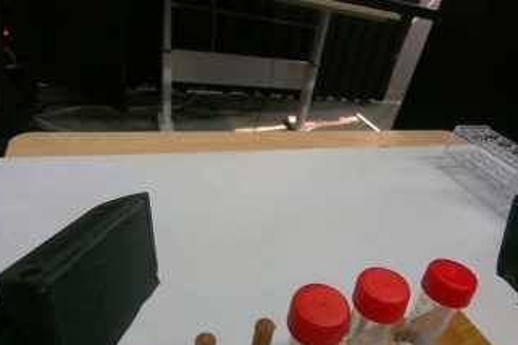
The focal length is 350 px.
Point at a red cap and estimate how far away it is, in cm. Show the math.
Position in the image: (318, 318)
Edges: (291, 308), (347, 324)
Apparent size = sqrt((347 - 291)**2 + (324 - 308)**2) = 58 px
Physical size ~ 2.0 cm
Depth = focal length * physical size / apparent size = 350 * 2.0 / 58 = 12.1 cm
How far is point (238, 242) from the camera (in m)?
0.327
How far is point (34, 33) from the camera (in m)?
1.590
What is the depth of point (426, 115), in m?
1.590
